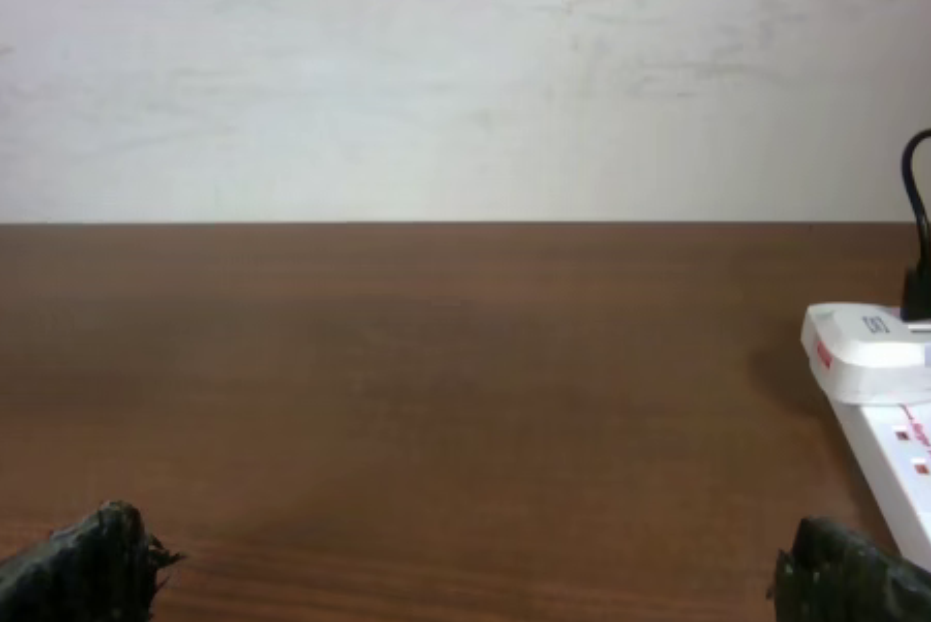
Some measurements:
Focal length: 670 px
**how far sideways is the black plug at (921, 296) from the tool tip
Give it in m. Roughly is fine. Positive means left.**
-0.22

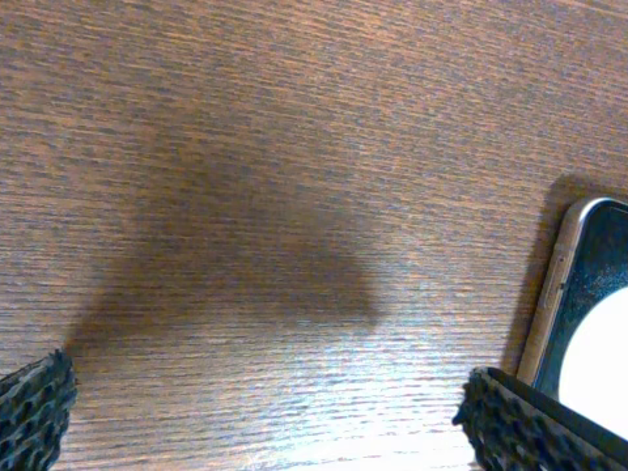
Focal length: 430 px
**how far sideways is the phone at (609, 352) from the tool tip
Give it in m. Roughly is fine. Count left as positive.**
-0.10

